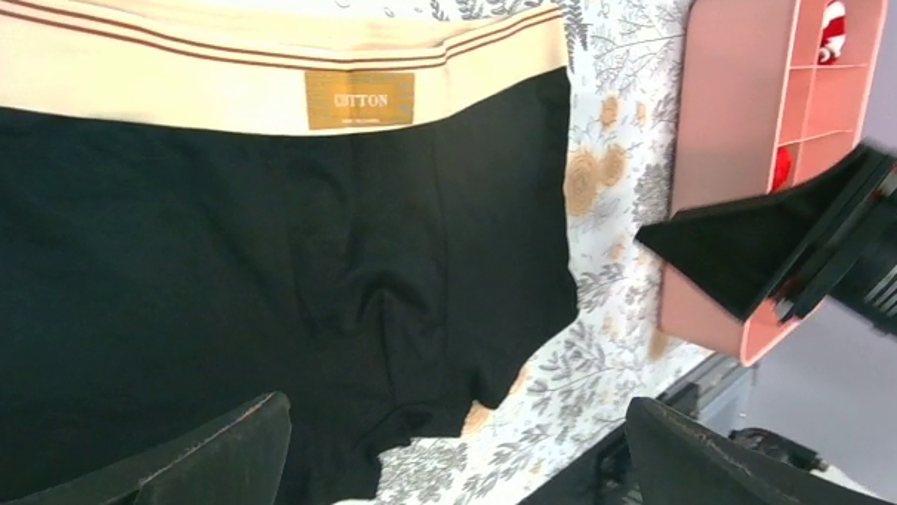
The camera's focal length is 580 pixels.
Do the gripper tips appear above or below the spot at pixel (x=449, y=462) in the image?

above

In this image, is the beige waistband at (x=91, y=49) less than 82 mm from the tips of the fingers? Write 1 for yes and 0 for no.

0

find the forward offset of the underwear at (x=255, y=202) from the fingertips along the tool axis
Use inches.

roughly 4 in

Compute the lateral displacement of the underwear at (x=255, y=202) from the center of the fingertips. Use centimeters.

8 cm to the left

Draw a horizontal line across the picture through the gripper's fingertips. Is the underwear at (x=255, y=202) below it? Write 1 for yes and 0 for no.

0

